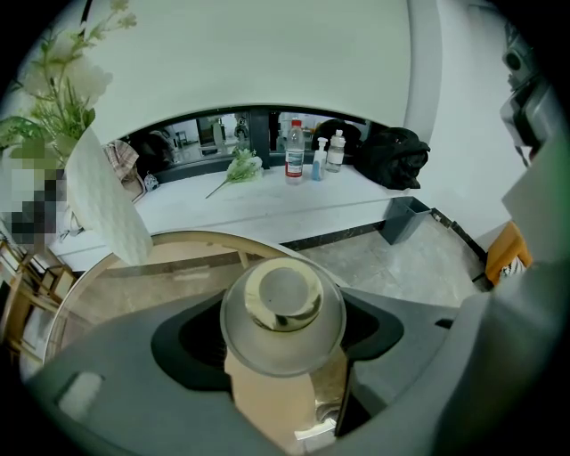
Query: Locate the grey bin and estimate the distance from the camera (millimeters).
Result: x=405, y=217, 657 millimeters
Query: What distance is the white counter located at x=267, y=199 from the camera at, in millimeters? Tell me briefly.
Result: Estimated at 481 millimeters.
